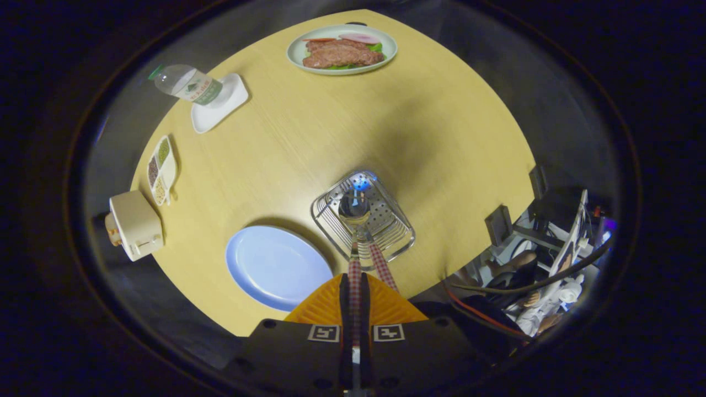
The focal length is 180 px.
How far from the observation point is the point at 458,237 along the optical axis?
286mm

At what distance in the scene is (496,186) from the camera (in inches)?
10.71

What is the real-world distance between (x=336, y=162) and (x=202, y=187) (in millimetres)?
273

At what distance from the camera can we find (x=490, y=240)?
0.957 feet

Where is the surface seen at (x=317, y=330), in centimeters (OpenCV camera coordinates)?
(-1.8, 6.4, 6.2)

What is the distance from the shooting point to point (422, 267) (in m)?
0.29

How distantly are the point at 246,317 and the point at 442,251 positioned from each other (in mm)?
514

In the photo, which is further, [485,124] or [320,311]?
[485,124]

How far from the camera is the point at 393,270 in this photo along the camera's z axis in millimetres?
294

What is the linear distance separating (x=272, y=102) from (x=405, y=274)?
1.373ft

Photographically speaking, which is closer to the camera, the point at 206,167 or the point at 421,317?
the point at 421,317

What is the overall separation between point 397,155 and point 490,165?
7.47 inches

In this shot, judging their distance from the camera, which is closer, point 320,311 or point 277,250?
point 320,311

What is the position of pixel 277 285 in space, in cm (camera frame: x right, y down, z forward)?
(-15.3, 17.4, 29.1)

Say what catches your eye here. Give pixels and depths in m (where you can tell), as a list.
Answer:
- white tray [226, 108]: 0.225 m
- cream box [134, 223]
- water bottle [187, 85]
- divided seasoning dish [161, 170]
- spoon [353, 207]: 0.196 m
- light blue plate [273, 264]: 0.283 m

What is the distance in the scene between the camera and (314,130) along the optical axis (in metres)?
0.25

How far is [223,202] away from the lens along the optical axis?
26.4 centimetres

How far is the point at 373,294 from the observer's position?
0.10m
